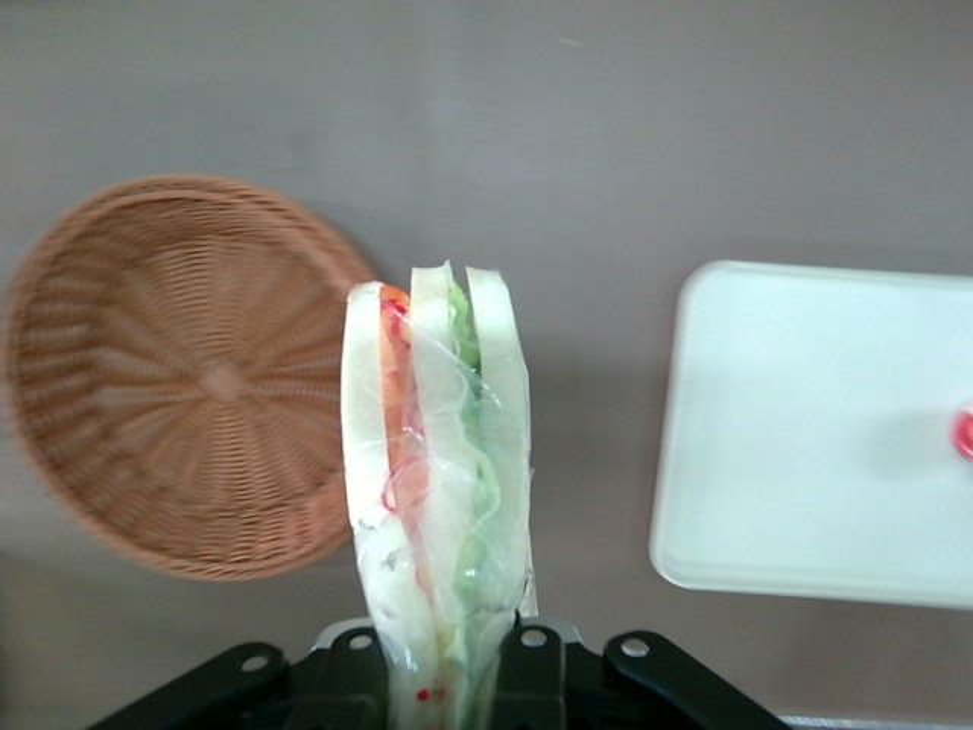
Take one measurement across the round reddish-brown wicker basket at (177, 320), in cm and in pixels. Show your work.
Actual size ≈ 28.7 cm
Edge pixels: (166, 570), (200, 176)
Size in pixels = sqrt((200 - 166)^2 + (570 - 176)^2) = 395 px
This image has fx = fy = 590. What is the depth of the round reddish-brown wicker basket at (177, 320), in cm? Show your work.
Depth = focal length * actual size / size in pixels = 590 * 28.7 / 395 = 42.9 cm
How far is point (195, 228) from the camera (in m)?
0.428
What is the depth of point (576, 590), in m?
0.498
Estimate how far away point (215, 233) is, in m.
0.435
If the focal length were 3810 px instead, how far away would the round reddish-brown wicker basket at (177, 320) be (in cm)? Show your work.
Depth = focal length * actual size / size in pixels = 3810 * 28.7 / 395 = 276.8 cm
